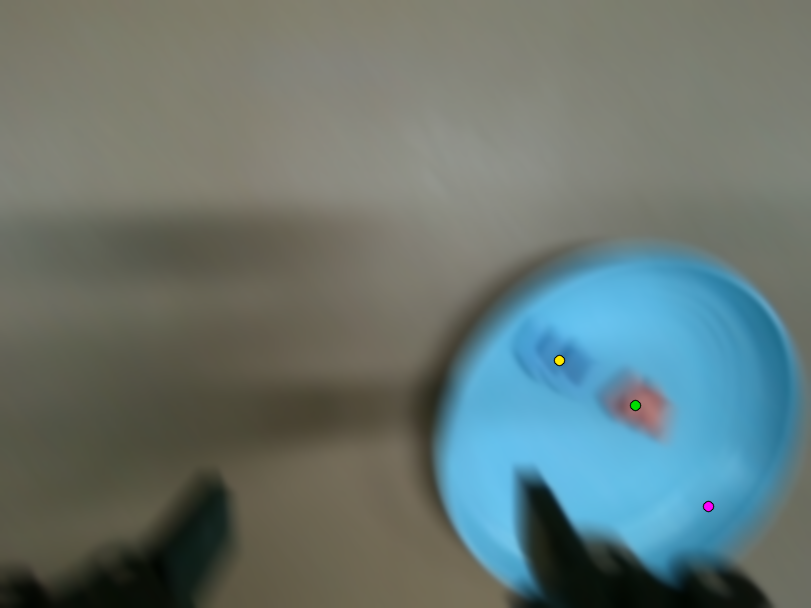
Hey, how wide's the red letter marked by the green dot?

22mm.

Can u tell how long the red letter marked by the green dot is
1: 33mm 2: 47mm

1

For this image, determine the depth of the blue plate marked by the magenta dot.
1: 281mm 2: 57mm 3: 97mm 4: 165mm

1

